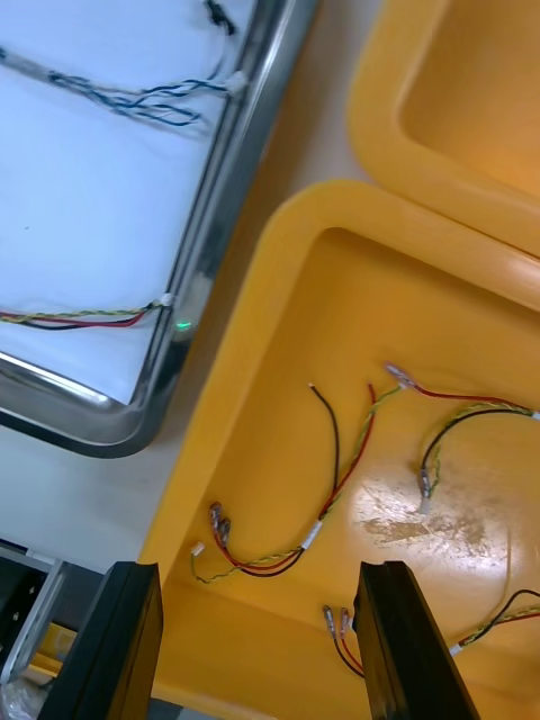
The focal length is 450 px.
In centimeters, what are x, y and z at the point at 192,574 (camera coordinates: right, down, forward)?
(-4.7, 15.1, 31.1)

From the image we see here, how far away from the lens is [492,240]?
14.2 cm

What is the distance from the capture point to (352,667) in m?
0.310

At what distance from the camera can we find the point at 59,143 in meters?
0.199

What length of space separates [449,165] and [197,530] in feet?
0.831

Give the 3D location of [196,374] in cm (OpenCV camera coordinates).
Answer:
(-3.6, 0.8, 24.8)

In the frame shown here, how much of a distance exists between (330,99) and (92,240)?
12.7cm

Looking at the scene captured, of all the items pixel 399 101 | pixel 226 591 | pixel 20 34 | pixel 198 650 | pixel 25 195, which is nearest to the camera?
pixel 399 101

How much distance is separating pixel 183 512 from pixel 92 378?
0.098 meters

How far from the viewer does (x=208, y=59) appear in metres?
0.181

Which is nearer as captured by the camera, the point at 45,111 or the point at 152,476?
the point at 45,111

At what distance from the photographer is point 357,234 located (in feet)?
0.476

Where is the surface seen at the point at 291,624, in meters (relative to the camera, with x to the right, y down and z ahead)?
(0.023, 0.193, 0.320)

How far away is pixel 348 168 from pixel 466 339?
102mm

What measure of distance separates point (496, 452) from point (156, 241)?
0.216m

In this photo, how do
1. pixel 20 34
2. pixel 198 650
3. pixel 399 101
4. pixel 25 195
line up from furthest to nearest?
1. pixel 198 650
2. pixel 25 195
3. pixel 20 34
4. pixel 399 101

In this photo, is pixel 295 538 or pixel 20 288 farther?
pixel 295 538

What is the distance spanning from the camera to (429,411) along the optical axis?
241 mm

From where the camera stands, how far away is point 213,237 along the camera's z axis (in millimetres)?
182

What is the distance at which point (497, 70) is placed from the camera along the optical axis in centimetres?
17.6

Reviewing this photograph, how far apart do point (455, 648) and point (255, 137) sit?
355 mm

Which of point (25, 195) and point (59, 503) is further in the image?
point (59, 503)

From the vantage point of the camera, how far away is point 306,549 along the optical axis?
287 millimetres
